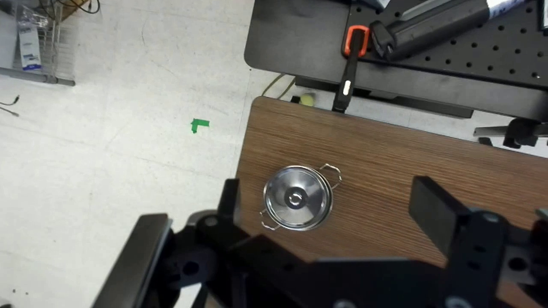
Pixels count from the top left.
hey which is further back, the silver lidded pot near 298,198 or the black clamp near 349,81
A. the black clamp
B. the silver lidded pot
B. the silver lidded pot
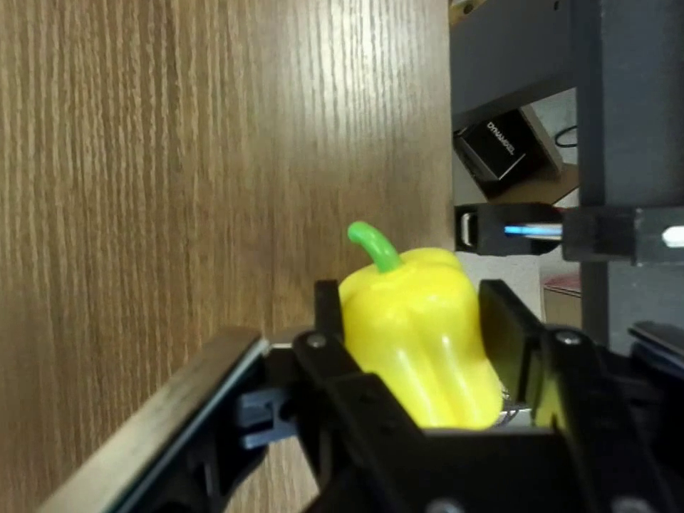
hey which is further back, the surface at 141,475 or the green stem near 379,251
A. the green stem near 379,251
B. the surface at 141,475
A. the green stem near 379,251
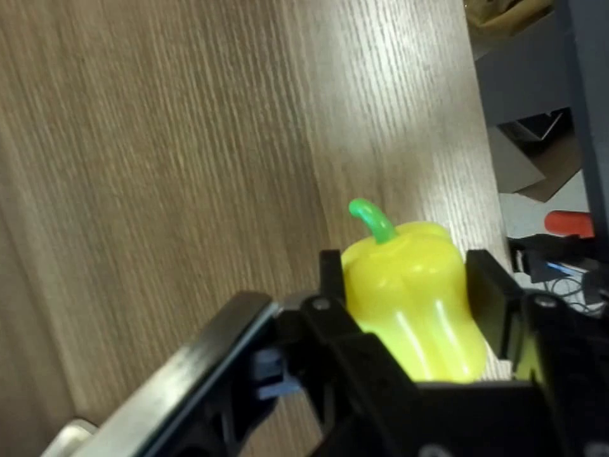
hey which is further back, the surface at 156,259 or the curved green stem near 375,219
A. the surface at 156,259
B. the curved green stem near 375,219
A. the surface at 156,259
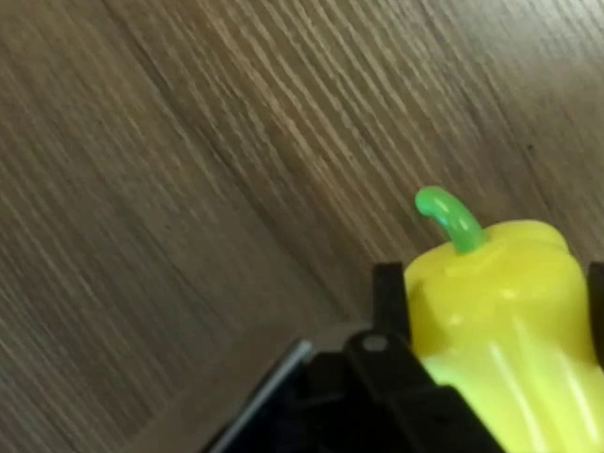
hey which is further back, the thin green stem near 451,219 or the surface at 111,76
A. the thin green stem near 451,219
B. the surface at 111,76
B. the surface at 111,76
